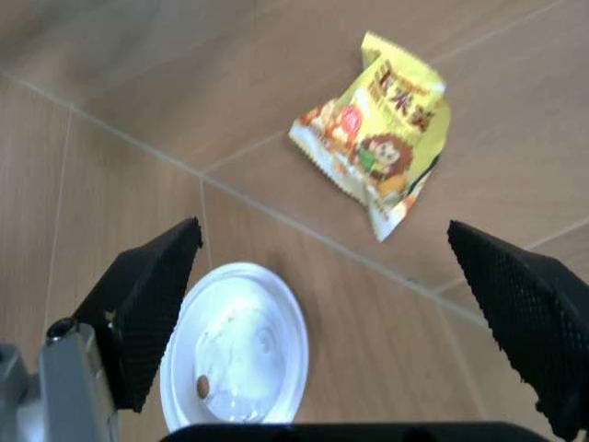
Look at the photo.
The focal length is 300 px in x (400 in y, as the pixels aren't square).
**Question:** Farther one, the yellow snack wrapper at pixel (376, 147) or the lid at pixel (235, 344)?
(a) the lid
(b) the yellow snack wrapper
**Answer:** b

